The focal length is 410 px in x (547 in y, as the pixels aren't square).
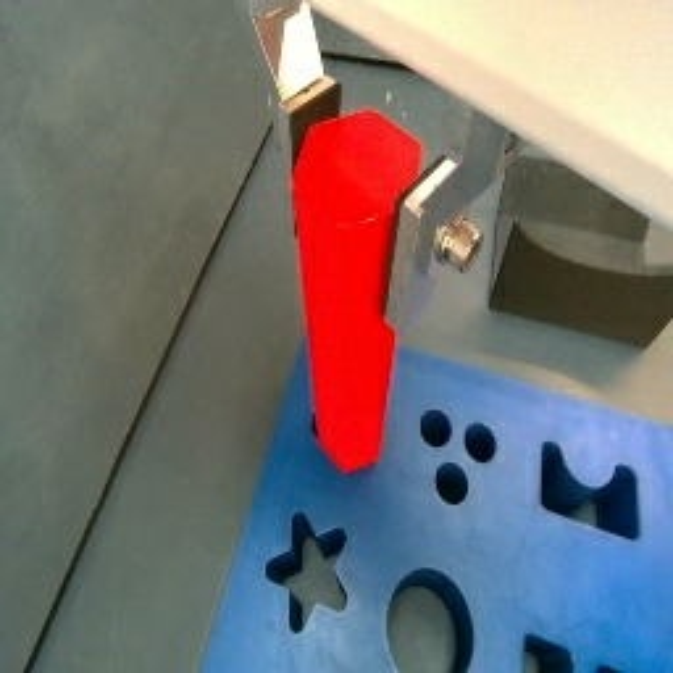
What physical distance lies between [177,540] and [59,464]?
90 mm

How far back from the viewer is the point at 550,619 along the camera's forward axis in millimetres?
205

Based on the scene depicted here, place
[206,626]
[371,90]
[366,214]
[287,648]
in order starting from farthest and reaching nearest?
[371,90], [206,626], [287,648], [366,214]

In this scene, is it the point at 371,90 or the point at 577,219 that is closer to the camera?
the point at 577,219

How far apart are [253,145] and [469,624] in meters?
0.385

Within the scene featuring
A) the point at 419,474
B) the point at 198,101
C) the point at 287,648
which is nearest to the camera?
the point at 287,648

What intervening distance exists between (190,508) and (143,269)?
15.1 centimetres

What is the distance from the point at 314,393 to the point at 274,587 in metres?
0.089

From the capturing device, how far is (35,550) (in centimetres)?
26.5

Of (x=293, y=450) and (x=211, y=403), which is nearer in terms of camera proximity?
(x=293, y=450)

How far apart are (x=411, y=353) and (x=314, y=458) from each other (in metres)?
0.082

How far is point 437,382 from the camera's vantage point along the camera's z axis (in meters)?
0.262

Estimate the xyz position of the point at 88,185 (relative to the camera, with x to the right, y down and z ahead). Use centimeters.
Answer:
(-18.6, -9.0, 31.6)

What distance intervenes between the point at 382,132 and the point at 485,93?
0.196ft

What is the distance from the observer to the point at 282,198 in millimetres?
413

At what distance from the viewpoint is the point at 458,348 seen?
32.8 centimetres

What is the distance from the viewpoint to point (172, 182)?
366 mm

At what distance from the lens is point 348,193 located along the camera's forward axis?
118 mm

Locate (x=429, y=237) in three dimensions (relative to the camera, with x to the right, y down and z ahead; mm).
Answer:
(28, -21, 114)

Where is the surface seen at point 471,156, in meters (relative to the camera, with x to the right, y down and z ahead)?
(0.036, -0.035, 0.104)

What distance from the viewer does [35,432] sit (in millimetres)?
272

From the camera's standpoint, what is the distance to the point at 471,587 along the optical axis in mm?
213

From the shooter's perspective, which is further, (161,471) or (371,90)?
(371,90)
